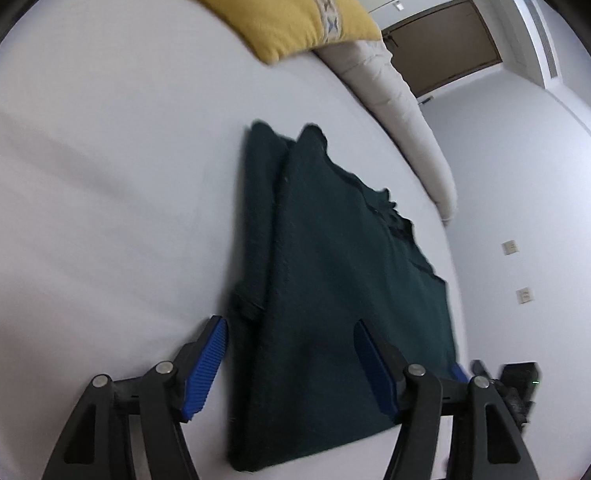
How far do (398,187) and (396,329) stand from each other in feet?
1.158

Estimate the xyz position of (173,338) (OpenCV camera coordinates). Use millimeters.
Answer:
(-50, 40, 84)

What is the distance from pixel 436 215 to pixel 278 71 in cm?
76.5

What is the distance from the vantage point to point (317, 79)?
15.29 inches

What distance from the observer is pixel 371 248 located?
0.720ft

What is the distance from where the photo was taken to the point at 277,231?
138mm

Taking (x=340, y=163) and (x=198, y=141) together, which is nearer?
(x=198, y=141)

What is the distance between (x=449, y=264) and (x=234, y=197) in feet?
2.448

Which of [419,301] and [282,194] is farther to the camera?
[419,301]

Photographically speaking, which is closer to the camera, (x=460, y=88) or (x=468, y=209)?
(x=468, y=209)

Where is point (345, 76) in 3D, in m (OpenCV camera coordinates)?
(0.133, -0.441, 0.528)

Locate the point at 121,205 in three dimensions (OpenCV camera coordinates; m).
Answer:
(-0.077, -0.017, 0.086)

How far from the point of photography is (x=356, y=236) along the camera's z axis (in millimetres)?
209

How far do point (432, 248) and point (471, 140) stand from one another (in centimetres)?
177.5

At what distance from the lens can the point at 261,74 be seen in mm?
236

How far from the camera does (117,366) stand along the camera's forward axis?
6.2cm

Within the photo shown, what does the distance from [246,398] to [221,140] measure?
0.155 metres

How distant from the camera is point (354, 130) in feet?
1.307

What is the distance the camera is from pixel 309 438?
0.096 meters

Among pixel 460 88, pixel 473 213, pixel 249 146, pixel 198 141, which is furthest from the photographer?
pixel 460 88

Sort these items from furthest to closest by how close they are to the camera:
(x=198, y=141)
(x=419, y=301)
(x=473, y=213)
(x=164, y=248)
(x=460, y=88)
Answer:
(x=460, y=88)
(x=473, y=213)
(x=419, y=301)
(x=198, y=141)
(x=164, y=248)

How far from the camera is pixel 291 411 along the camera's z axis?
0.097 m

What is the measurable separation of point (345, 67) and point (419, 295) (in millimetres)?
567
